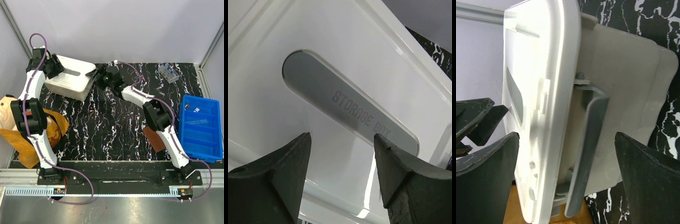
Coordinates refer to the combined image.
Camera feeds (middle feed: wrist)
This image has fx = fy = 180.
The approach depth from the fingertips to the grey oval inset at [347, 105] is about 1.2 in.
